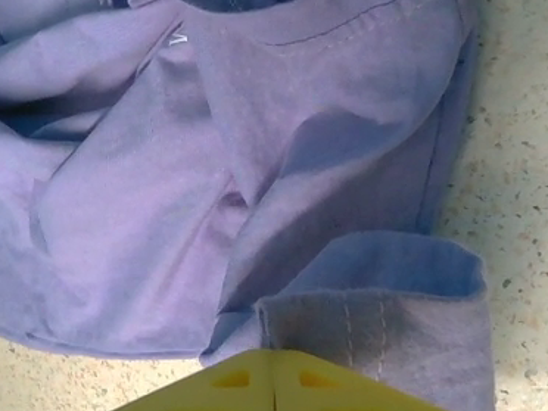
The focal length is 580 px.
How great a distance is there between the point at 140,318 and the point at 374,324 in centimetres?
20.8

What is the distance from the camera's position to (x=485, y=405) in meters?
0.118

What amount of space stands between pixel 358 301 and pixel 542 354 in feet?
0.365

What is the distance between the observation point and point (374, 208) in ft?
0.608

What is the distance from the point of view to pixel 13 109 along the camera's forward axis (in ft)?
0.962

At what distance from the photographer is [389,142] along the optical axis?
0.563ft

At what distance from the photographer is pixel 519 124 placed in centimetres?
17.1

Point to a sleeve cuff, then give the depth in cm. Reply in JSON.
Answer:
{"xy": [383, 298], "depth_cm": 10.4}

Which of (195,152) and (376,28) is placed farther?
(195,152)

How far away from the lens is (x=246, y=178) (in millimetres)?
211

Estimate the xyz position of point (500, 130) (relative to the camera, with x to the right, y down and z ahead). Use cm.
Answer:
(6.9, -2.3, 17.4)

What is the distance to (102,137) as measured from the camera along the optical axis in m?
0.233

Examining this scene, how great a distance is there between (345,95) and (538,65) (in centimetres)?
5.6

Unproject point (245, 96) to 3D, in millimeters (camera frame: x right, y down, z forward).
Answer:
(-10, -38, 198)

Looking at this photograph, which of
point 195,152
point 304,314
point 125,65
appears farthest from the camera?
point 125,65

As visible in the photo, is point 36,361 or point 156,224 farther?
point 36,361

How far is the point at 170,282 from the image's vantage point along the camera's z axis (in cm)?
27.3
